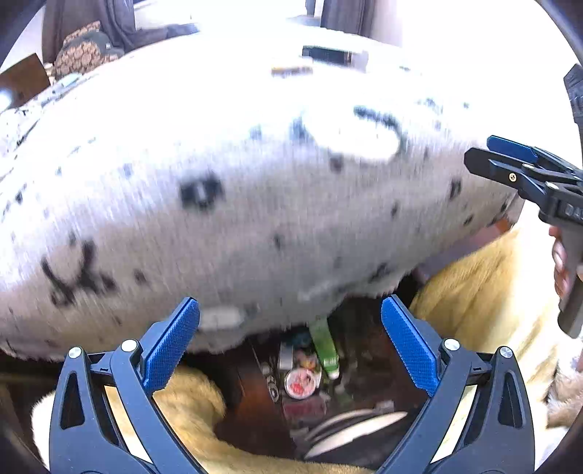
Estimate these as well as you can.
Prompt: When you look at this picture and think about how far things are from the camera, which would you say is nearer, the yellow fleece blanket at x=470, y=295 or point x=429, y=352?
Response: Point x=429, y=352.

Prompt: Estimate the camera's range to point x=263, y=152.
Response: 14.8 cm.

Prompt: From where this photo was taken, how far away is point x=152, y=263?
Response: 12.9 cm.

